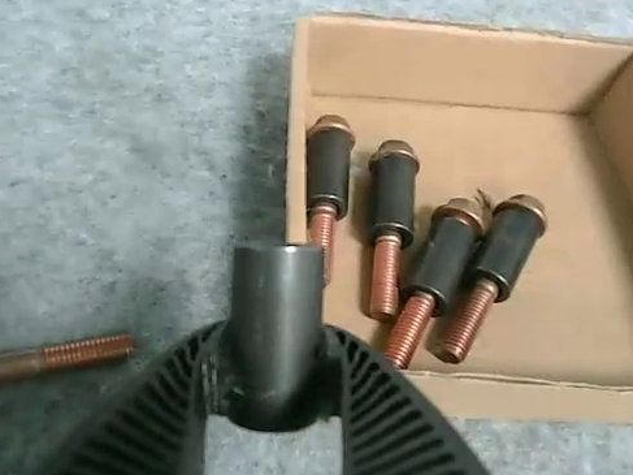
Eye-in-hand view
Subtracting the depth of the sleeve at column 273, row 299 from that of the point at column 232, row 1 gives 0.189 m.
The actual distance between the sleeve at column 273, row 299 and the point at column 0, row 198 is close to 0.148 m.
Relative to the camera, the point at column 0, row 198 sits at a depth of 0.213 m.
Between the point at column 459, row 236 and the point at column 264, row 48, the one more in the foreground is the point at column 459, row 236.
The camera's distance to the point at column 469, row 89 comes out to 0.267 m.
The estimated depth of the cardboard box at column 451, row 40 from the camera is 0.247 m.
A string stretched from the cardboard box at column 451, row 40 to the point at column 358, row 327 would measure 0.129 m.
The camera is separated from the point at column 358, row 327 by 0.201 m.
